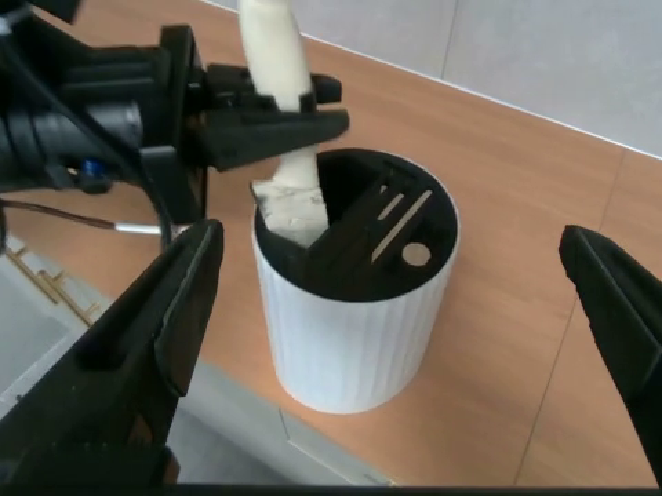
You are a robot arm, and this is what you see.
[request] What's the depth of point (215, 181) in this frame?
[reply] That's 25.5 in.
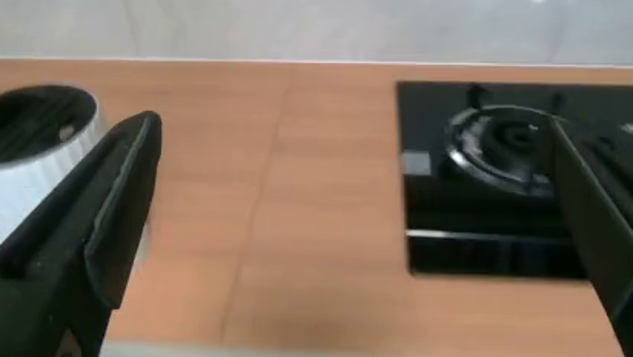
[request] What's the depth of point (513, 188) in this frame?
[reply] That's 25.9 in.
